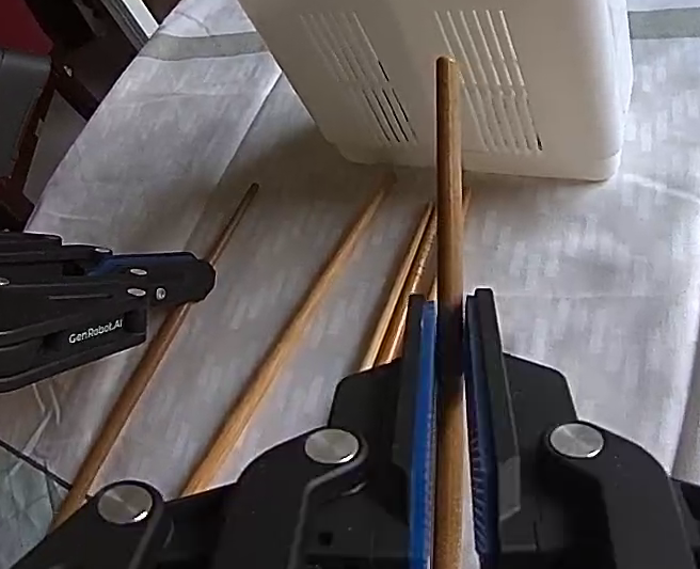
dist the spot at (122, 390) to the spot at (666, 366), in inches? 9.2
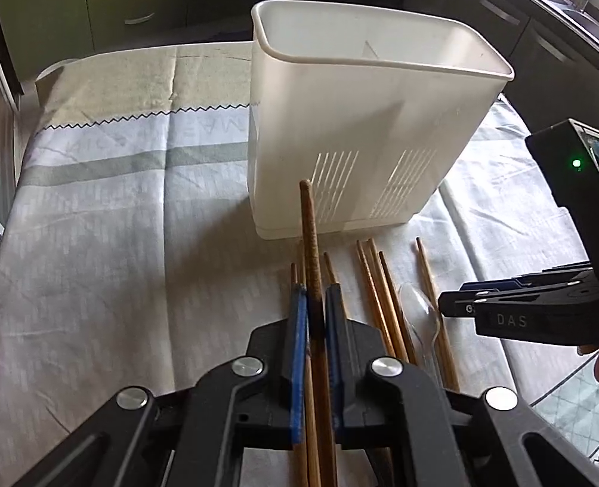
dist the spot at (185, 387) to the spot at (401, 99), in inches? 8.2
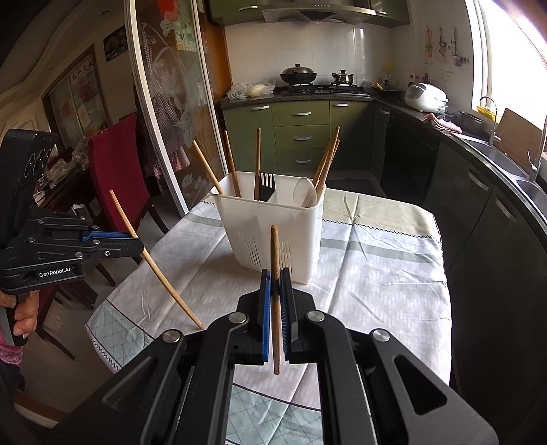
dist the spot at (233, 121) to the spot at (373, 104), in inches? 46.1
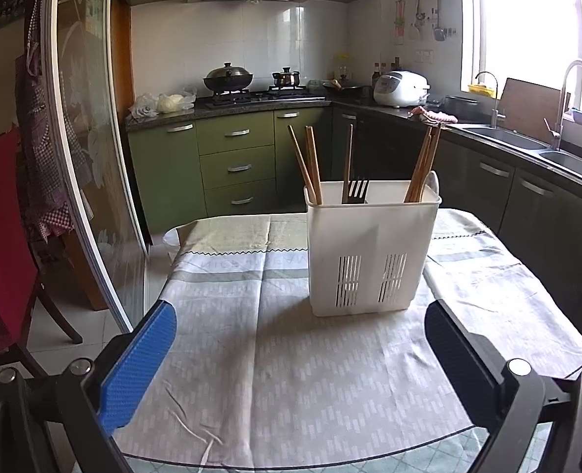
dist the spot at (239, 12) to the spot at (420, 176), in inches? 85.3
